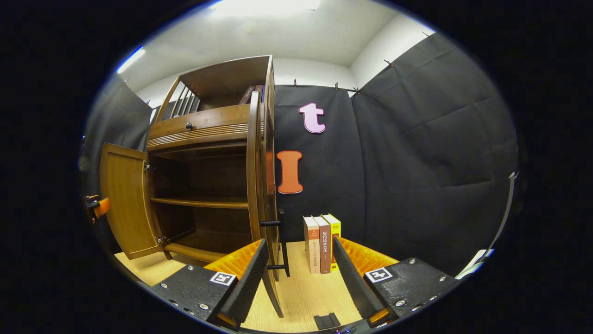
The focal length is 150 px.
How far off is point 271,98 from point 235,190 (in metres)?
0.62

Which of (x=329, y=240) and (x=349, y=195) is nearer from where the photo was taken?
(x=329, y=240)

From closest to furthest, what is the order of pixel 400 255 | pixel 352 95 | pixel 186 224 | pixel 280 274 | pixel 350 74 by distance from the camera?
1. pixel 280 274
2. pixel 400 255
3. pixel 186 224
4. pixel 352 95
5. pixel 350 74

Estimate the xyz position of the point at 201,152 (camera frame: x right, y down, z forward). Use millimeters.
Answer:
(-406, -87, 523)

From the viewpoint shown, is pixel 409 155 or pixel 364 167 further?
pixel 364 167

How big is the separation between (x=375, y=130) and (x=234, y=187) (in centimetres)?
104.3

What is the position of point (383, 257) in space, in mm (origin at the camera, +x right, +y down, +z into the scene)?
(68, 78, 83)

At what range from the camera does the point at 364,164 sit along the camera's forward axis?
1.06 metres

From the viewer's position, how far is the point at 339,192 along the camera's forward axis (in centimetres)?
100.6

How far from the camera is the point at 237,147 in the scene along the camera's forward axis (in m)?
0.49

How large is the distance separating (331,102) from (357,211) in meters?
1.03

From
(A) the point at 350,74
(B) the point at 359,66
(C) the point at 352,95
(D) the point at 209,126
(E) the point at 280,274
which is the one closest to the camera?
(D) the point at 209,126

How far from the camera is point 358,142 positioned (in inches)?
42.03

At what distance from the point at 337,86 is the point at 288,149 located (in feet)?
2.88

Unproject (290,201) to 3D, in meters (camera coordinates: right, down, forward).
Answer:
(-0.051, 0.236, 0.983)

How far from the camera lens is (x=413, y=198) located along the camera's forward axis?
1.993 feet

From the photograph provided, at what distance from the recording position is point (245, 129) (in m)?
0.45

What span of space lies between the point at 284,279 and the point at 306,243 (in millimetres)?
214

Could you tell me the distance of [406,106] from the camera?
0.62 metres

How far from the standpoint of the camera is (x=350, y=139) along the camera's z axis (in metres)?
1.07

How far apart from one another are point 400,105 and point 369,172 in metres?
0.59

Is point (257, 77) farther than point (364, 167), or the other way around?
point (364, 167)

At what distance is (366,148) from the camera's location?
3.413 ft
